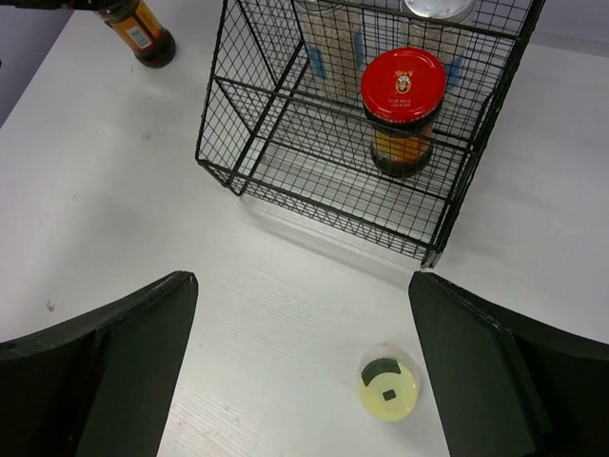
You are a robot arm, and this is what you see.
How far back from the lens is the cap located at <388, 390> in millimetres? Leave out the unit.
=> 294
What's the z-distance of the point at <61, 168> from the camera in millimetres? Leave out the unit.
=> 575
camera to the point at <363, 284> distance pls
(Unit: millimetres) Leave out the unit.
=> 426
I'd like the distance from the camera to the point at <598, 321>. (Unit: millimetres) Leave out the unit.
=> 365
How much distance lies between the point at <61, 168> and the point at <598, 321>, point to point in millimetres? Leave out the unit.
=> 720
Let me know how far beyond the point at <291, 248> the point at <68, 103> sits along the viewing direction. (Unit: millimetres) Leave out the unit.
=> 155
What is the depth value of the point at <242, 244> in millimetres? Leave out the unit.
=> 473
